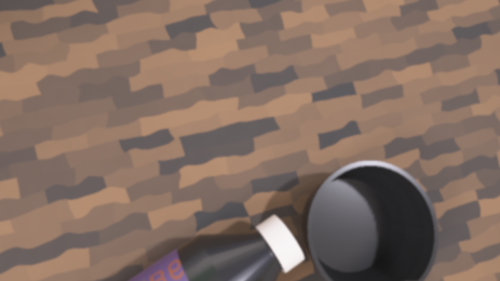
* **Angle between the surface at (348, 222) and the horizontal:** 0°
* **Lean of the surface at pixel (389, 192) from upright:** 16°
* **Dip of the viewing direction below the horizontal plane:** 78°
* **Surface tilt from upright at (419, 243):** 10°
